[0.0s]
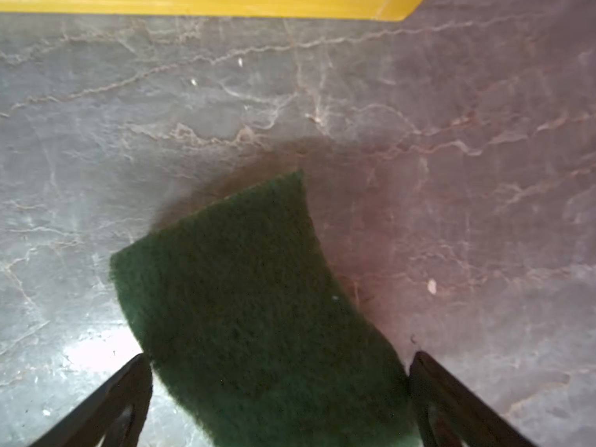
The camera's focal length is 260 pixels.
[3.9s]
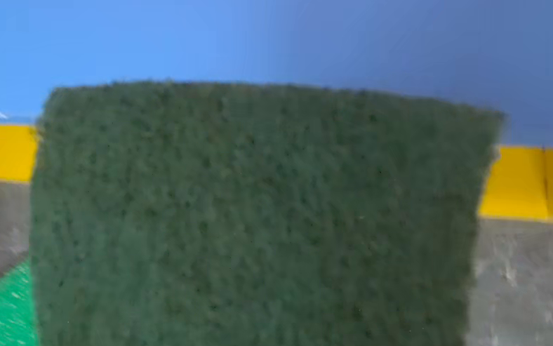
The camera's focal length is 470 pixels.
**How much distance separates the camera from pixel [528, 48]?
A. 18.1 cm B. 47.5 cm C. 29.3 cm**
A

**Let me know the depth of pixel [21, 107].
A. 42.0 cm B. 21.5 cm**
B

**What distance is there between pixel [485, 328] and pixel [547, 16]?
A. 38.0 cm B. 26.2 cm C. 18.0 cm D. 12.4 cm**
C

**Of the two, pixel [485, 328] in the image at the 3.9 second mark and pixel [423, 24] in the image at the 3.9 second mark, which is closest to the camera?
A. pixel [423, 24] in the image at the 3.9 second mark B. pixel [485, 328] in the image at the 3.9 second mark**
A

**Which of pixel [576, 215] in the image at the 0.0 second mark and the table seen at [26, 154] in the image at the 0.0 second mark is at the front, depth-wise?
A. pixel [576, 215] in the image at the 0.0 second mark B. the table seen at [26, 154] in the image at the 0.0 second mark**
B

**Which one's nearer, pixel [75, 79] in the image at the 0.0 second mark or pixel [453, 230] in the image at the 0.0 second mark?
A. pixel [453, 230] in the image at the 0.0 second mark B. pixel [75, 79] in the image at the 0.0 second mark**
B

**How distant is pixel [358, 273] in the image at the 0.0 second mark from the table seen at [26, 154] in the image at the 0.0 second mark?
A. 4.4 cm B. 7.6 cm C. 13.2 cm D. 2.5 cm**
C

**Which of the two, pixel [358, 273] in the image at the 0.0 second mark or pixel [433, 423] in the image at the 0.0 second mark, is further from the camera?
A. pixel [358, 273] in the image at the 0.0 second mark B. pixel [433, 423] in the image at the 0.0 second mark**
A

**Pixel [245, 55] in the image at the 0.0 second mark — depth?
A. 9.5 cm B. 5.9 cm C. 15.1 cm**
A

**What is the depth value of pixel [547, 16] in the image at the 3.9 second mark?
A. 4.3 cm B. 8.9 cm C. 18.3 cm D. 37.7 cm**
C

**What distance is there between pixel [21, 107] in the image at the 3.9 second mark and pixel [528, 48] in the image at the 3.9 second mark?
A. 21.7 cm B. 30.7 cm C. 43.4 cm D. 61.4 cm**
A

